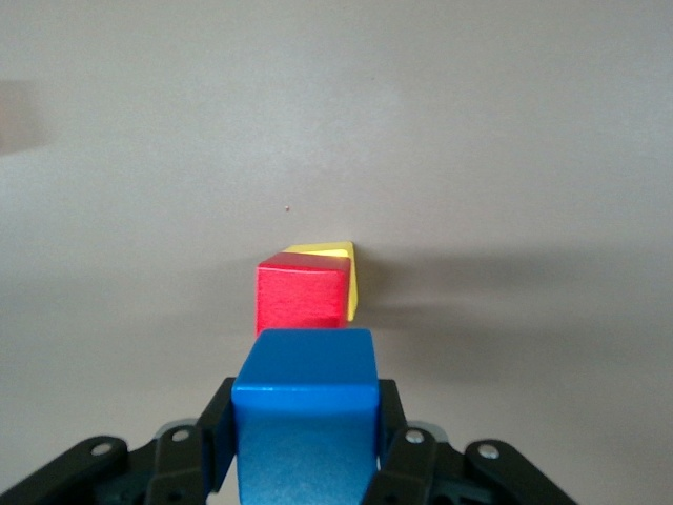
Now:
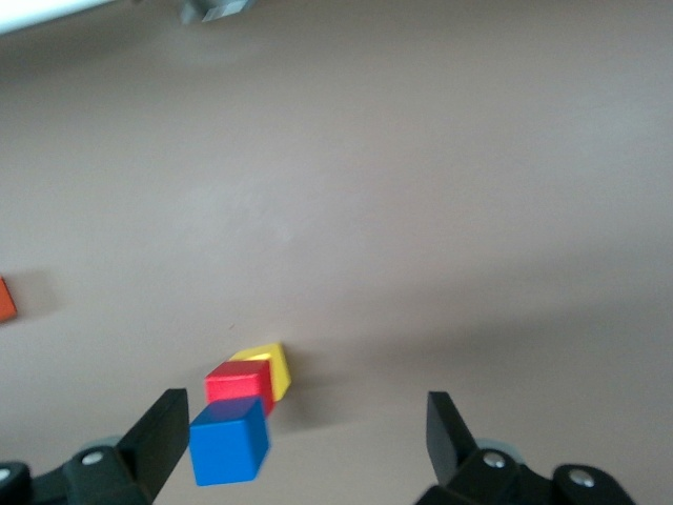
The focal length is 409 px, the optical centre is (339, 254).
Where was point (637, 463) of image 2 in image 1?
out of view
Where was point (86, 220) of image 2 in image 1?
[95, 15]
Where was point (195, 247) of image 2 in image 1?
[251, 83]
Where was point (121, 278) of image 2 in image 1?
[137, 112]
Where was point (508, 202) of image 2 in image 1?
out of view
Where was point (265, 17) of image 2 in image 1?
out of view
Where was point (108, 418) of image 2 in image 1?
[98, 305]
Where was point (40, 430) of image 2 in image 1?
[7, 306]
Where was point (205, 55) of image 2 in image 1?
out of view
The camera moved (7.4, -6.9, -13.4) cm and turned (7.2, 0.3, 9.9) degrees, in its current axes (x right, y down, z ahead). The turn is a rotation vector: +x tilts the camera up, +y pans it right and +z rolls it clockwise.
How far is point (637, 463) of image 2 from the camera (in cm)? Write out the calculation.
Match in image 1: out of view, so can't triangulate
Estimated depth ≈ 42.4 cm
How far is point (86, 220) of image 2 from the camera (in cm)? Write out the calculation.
Match in image 1: (95, 15)
Lens distortion: small
Without the rotation = (95, 15) rotated by (-7.2, -0.3, -9.9) degrees = (74, 121)
Parallax in y = 121 − 220 = -99 px
Pixels from centre = 121 − 254 = -133 px
Depth = (focal length × move down − pixels from centre × move ahead) ÷ parallax = (409 × (-6.9) − (-133) × (-13.4)) ÷ (-99) = (-2822.1 − 1782.2) ÷ (-99) = -4604.3 ÷ (-99) = 46.5 cm
